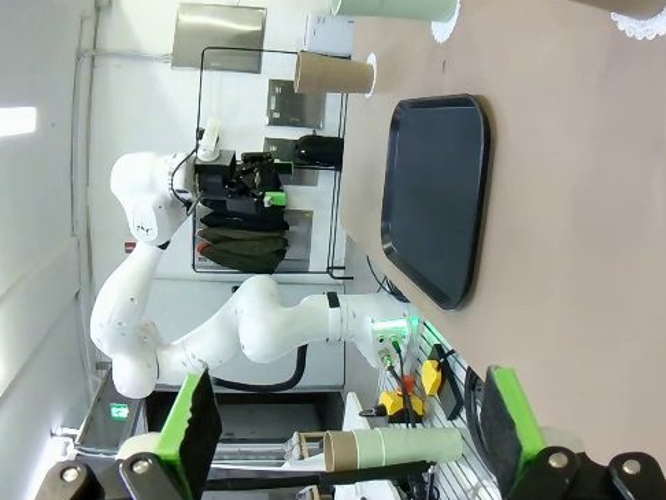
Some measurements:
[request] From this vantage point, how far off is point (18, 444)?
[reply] Around 8.2 feet.
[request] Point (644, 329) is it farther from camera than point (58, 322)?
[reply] No.
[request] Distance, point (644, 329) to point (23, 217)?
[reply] Around 10.6 feet.
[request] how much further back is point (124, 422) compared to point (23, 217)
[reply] Around 3.6 feet.
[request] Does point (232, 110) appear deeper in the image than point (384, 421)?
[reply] Yes.
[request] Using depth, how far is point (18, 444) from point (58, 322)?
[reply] Around 3.4 feet.
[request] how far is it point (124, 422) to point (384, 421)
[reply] Around 11.4 feet.
